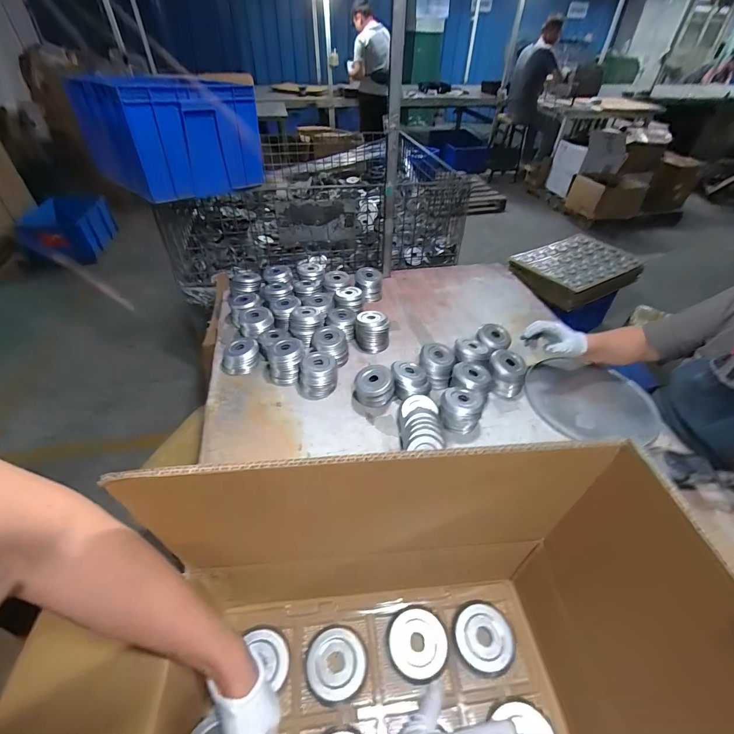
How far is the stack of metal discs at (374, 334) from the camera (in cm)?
98.3
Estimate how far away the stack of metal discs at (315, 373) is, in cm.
86.7
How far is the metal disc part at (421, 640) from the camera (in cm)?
48.0
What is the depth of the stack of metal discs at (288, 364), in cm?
89.3
